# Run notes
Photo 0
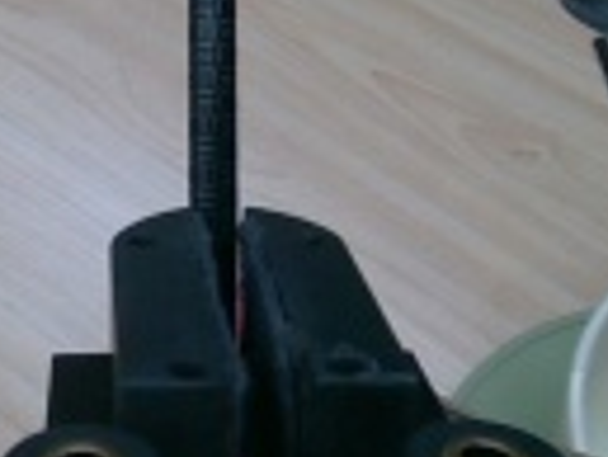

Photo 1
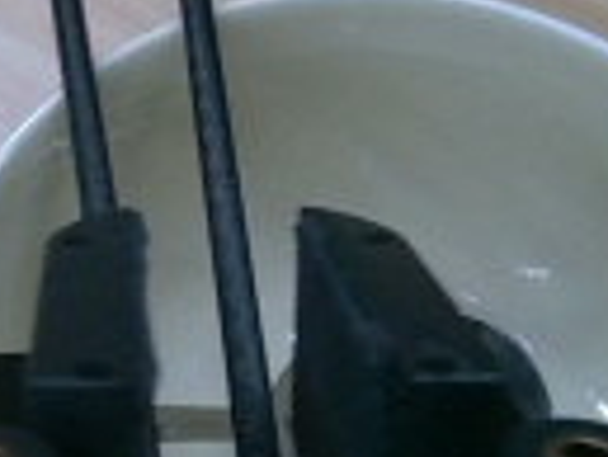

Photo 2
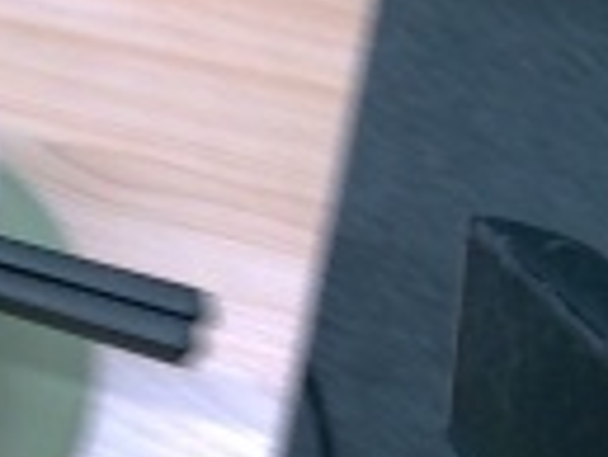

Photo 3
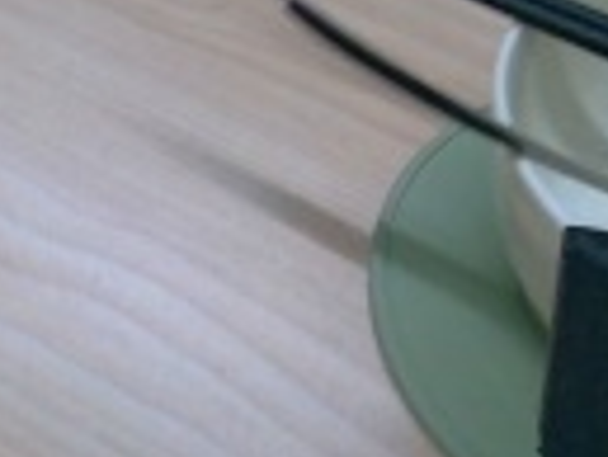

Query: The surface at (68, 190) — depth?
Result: In this image, the depth of the surface at (68, 190) is roughly 11.8 inches.
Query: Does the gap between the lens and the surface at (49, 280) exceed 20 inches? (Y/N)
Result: N
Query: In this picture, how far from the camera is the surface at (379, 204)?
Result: The surface at (379, 204) lies at roughly 12.0 inches from the camera.
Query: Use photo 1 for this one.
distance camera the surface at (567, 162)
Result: The camera sees the surface at (567, 162) at a depth of 6.7 inches.
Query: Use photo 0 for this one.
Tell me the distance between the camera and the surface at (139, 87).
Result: The distance from the camera to the surface at (139, 87) is 14.6 inches.
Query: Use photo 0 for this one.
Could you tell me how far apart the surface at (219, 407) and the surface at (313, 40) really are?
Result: The distance of the surface at (219, 407) from the surface at (313, 40) is about 13.0 inches.
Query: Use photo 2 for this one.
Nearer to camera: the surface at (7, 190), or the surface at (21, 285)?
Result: Comparing the surface at (7, 190) with the surface at (21, 285), the nearer to the camera is the surface at (21, 285).
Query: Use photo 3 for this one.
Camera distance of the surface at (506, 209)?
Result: In camera coordinates, the surface at (506, 209) has a depth of 9.7 inches.
